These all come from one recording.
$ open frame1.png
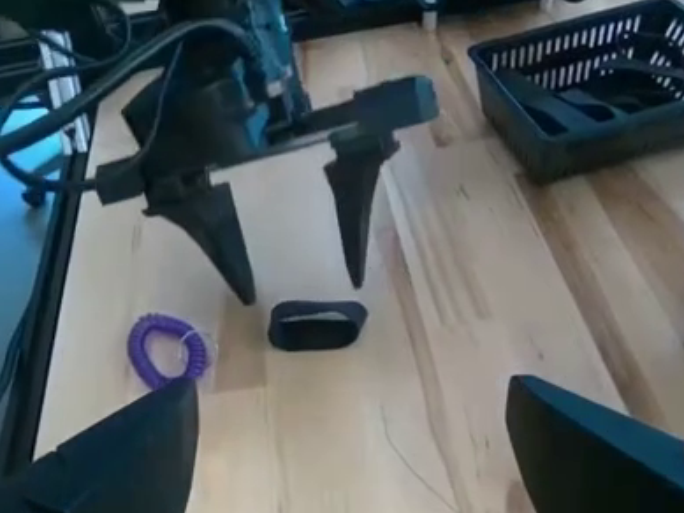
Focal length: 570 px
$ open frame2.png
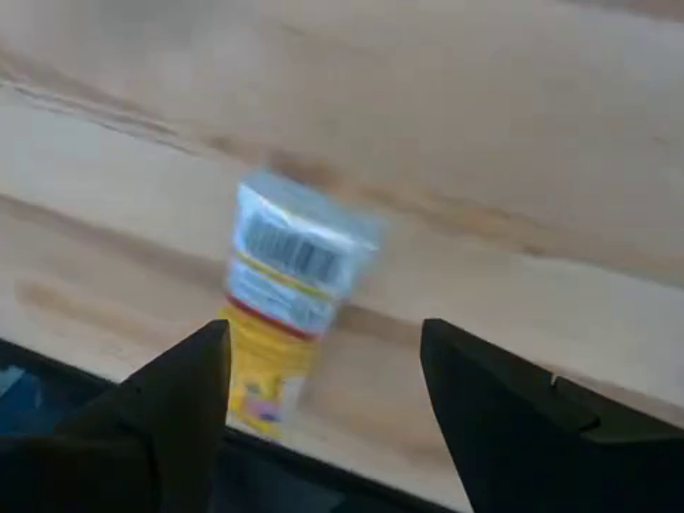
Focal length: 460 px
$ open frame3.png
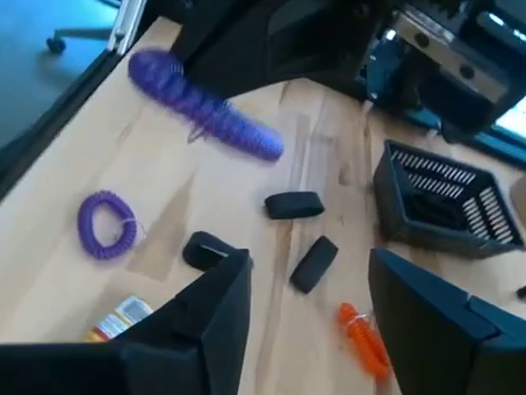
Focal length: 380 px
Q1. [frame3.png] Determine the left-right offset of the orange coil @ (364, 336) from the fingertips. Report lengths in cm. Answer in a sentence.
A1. Compared with the fingertips, the orange coil @ (364, 336) sits off to the side by 5.7 cm to the right.

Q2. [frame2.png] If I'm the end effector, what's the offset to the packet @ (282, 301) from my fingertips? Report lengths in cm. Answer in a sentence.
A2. Relative to the gripper's fingertips, the packet @ (282, 301) is positioned 1.3 cm to the left, 0.2 cm up and 1.3 cm forward.

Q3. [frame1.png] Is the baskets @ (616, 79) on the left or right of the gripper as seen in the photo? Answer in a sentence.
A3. Horizontally, the baskets @ (616, 79) is offset from the gripper to the right.

